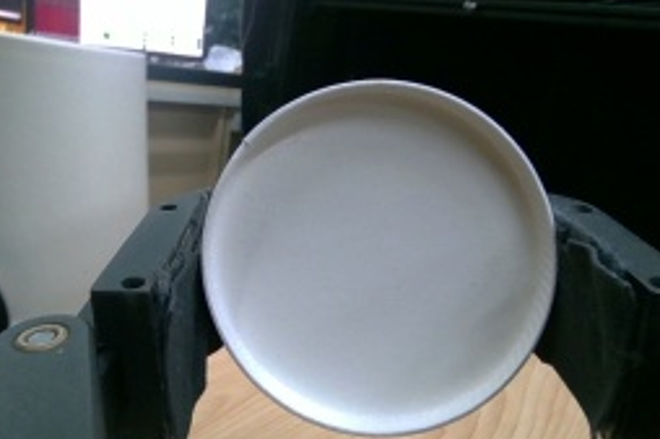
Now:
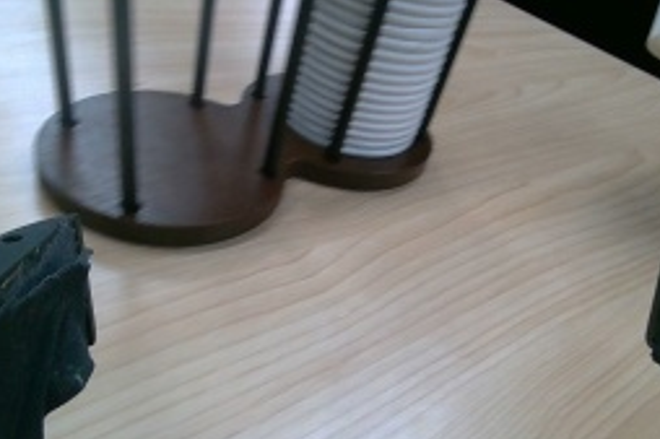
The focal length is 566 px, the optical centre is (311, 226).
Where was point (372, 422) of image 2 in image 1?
out of view
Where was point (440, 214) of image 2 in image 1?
out of view
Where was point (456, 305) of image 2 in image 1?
out of view
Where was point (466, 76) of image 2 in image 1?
hidden
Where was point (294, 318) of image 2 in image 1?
out of view
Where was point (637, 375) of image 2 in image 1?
out of view
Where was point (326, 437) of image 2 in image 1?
out of view
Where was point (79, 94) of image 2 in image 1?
out of view
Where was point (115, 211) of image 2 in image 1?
out of view
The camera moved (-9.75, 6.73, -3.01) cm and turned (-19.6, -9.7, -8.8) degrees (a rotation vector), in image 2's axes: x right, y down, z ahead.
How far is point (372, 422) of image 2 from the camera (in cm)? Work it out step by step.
Same point in image 1: out of view, so can't triangulate
Estimated depth ≈ 17.6 cm
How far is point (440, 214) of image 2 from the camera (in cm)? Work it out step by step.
Same point in image 1: out of view, so can't triangulate
Estimated depth ≈ 27.8 cm
